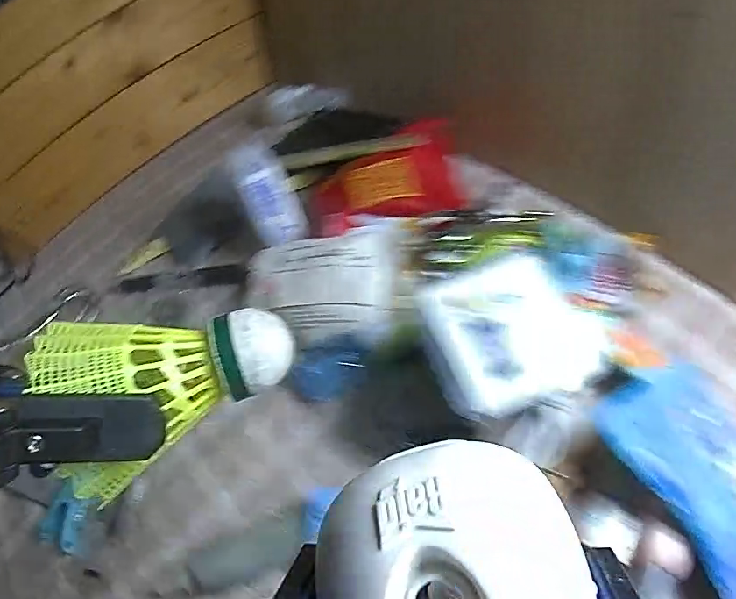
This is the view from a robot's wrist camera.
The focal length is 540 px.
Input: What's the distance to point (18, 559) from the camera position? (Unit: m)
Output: 0.274 m
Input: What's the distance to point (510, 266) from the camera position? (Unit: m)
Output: 0.245 m
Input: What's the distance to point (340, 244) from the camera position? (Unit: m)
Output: 0.327 m
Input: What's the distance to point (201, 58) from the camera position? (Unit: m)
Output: 0.568 m
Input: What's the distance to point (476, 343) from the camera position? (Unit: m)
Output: 0.229 m
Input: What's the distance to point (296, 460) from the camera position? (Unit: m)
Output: 0.270 m
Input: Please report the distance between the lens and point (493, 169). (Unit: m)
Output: 0.391 m
